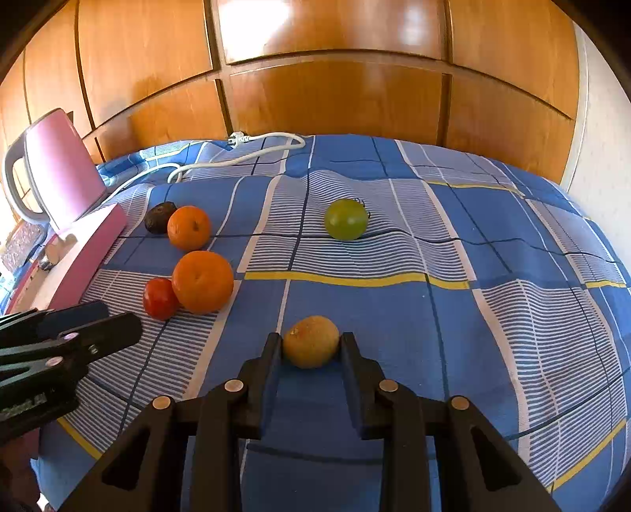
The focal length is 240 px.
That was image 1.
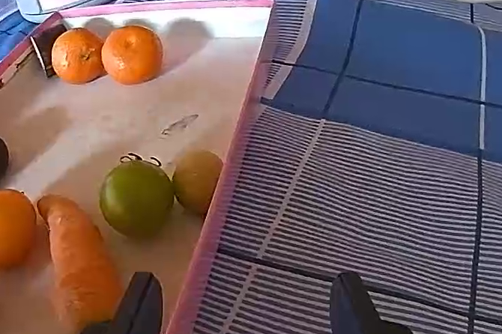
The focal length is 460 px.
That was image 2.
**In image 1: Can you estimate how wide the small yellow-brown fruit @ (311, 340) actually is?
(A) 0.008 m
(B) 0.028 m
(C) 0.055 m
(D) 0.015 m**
B

